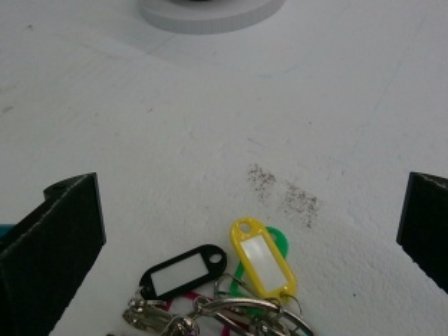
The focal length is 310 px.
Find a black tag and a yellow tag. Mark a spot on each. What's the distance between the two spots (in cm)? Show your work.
Black tag: pixel (181, 273), depth ≈ 16.2 cm
Yellow tag: pixel (262, 260), depth ≈ 15.7 cm
Offset across the image ≈ 4.2 cm
Depth offset = 16.2 − 15.7 = 0.5 cm
Total distance = √(offset across the image² + depth offset²) = √(4.2² + 0.5²) = 4.2 cm
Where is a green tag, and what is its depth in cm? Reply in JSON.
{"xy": [277, 236], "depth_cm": 17.2}
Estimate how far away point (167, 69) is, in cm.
27.8
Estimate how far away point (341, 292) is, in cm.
15.4
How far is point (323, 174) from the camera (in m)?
0.197
